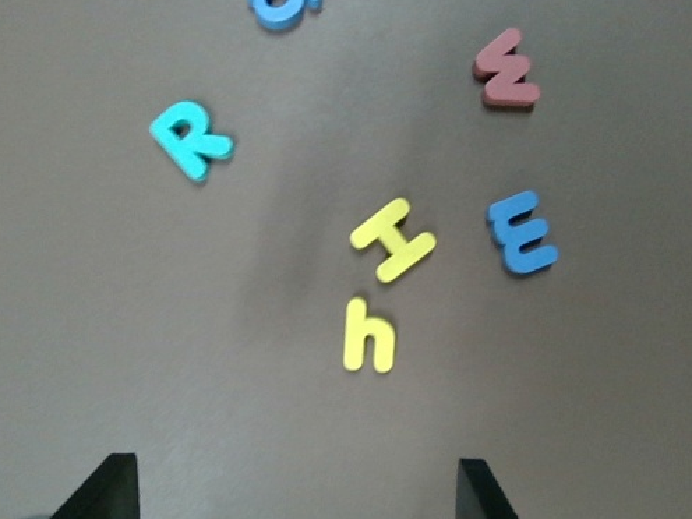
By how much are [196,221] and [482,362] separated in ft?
0.509

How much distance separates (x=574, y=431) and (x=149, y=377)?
0.210 metres

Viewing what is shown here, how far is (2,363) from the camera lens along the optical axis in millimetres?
258

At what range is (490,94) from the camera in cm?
25.9

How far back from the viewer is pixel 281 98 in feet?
0.863

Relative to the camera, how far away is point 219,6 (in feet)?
0.861

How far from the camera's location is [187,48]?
262 mm

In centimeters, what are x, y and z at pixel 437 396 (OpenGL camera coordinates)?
(4.5, -6.7, -26.4)

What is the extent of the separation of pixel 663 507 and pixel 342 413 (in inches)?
6.54

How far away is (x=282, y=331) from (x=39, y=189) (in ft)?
0.449

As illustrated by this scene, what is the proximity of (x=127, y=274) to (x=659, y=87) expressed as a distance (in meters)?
0.274

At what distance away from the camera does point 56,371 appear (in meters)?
0.258

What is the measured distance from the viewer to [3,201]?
0.848ft

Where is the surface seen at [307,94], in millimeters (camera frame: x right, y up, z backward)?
(-19, 80, -263)

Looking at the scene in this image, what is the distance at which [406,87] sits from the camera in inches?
10.43

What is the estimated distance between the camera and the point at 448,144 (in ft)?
0.870

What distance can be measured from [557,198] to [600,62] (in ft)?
0.228

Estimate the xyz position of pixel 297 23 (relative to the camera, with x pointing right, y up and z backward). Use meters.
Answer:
(-0.023, 0.114, -0.264)
